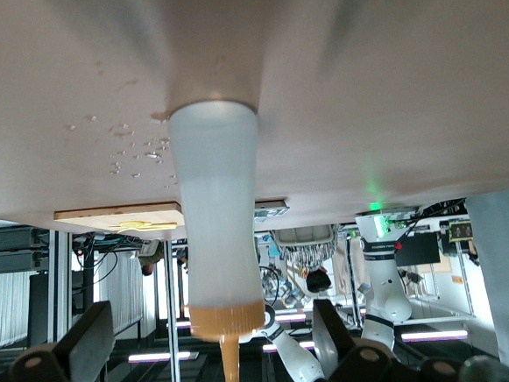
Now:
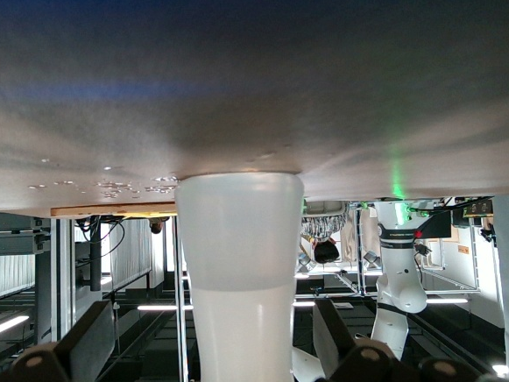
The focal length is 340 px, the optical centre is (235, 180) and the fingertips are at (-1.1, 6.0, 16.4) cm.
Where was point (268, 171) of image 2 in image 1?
[233, 100]
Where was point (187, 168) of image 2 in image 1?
[174, 94]
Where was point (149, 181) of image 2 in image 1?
[147, 124]
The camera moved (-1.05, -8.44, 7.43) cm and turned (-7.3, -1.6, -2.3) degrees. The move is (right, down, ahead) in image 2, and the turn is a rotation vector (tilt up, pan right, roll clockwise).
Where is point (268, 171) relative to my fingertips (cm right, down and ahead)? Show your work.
In image 1: (233, 100)
Lens distortion: small
Corrected for the turn = (233, 100) rotated by (7.3, 1.6, 2.3) degrees = (247, 53)
Disparity in y = 53 - 171 = -118 px
Pixels from centre = 53 - 180 = -127 px
Depth = (focal length * move down - pixels from centre * move ahead) / disparity = (340 * (-8.44) - (-127) * 7.43) / (-118) = (-2869.6 - (-943.61)) / (-118) = -1925.99 / (-118) = 16.3 cm
Right of the camera = (x - centre x) * depth / focal length = (268 - 235) * 16.3 / 340 = 1.6 cm
Down from the camera = (y - centre y) * depth / focal length = (171 - 180) * 16.3 / 340 = -0.4 cm
From the fingertips = (right, down, depth) - fingertips = (1.6, -0.4, 16.3) - (-1.1, 6.0, 16.4) = (2.7, -6.4, -0.1) cm
Between the fingers? no
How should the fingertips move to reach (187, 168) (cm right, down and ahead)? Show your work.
In image 1: (174, 94)
Lens distortion: small
Corrected for the turn = (174, 94) rotated by (7.3, 1.6, 2.3) degrees = (186, 44)
Disparity in y = 44 - 168 = -124 px
Pixels from centre = 44 - 180 = -136 px
Depth = (focal length * move down - pixels from centre * move ahead) / disparity = (340 * (-8.44) - (-136) * 7.43) / (-124) = (-2869.6 - (-1010.48)) / (-124) = -1859.12 / (-124) = 15.0 cm
Right of the camera = (x - centre x) * depth / focal length = (187 - 235) * 15.0 / 340 = -2.1 cm
Down from the camera = (y - centre y) * depth / focal length = (168 - 180) * 15.0 / 340 = -0.5 cm
From the fingertips = (right, down, depth) - fingertips = (-2.1, -0.5, 15.0) - (-1.1, 6.0, 16.4) = (-1.0, -6.5, -1.4) cm
Between the fingers? no
